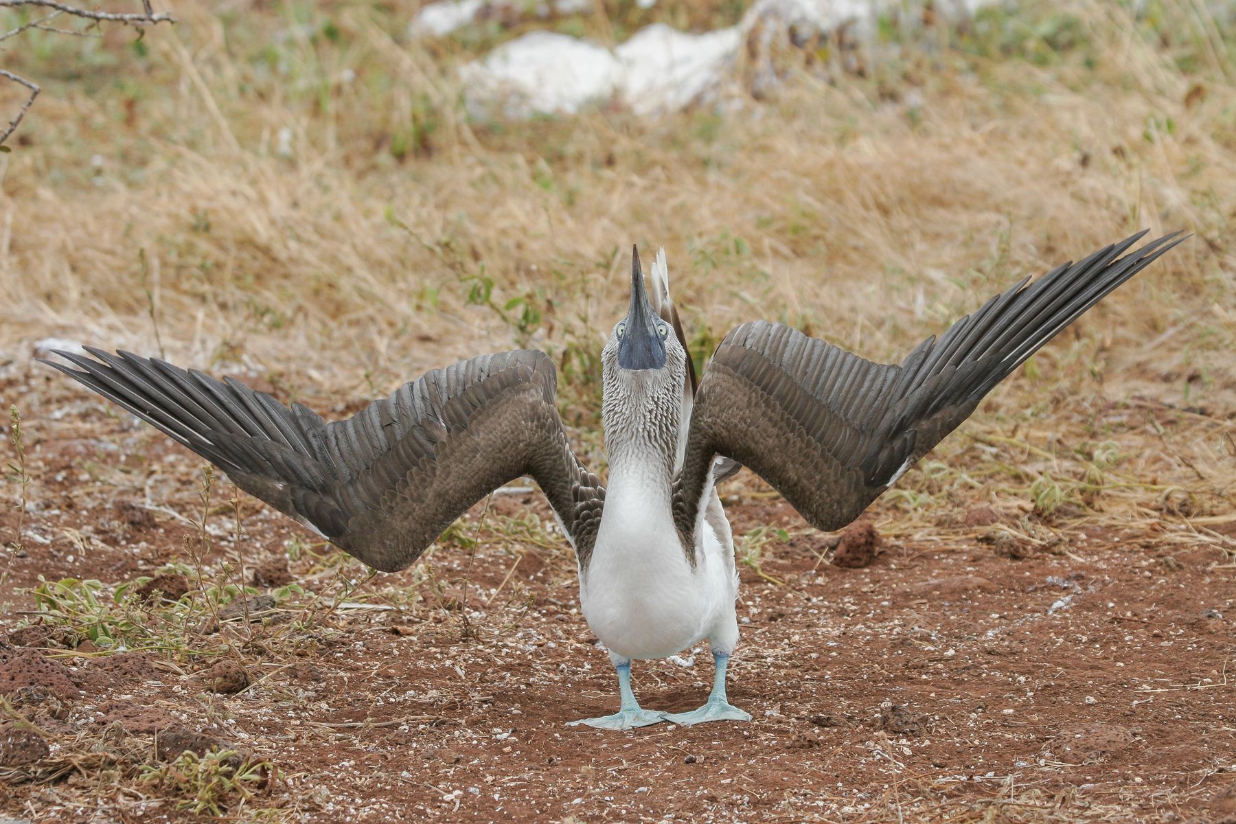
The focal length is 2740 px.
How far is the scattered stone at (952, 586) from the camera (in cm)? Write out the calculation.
Edges: (909, 588), (994, 583)
Physical size ≈ 32.5 cm
Size in the image = sqrt((994 - 909)^2 + (588 - 583)^2) = 85 px
Depth = focal length * physical size / size in the image = 2740 * 32.5 / 85 = 1047.6 cm
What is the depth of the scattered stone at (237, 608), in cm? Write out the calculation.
Edges: (217, 613), (274, 600)
Physical size ≈ 20.5 cm
Size in the image = sqrt((274 - 217)^2 + (613 - 600)^2) = 58 px
Depth = focal length * physical size / size in the image = 2740 * 20.5 / 58 = 968.4 cm
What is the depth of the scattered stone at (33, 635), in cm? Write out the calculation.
Edges: (8, 635), (52, 635)
Physical size ≈ 13.8 cm
Size in the image = 52 - 8 = 44 px
Depth = focal length * physical size / size in the image = 2740 * 13.8 / 44 = 859.4 cm
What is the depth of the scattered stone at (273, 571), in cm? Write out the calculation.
Edges: (252, 577), (294, 577)
Physical size ≈ 16.0 cm
Size in the image = 294 - 252 = 42 px
Depth = focal length * physical size / size in the image = 2740 * 16.0 / 42 = 1043.8 cm
